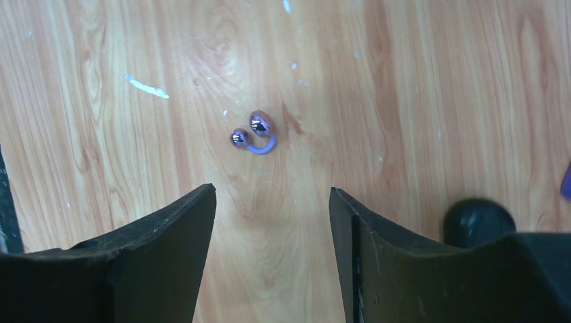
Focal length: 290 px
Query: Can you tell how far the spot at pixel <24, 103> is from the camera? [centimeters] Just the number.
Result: 19.7
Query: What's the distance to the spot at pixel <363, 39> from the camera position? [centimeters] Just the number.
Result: 18.3
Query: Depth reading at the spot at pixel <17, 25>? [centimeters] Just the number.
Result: 19.2
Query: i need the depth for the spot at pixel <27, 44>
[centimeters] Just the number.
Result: 19.3
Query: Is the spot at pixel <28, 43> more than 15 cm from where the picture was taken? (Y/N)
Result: Y
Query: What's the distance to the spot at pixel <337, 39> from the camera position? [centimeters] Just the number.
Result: 18.4
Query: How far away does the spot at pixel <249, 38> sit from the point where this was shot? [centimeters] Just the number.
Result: 18.7
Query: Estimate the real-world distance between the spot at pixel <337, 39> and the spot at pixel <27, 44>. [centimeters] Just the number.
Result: 20.8
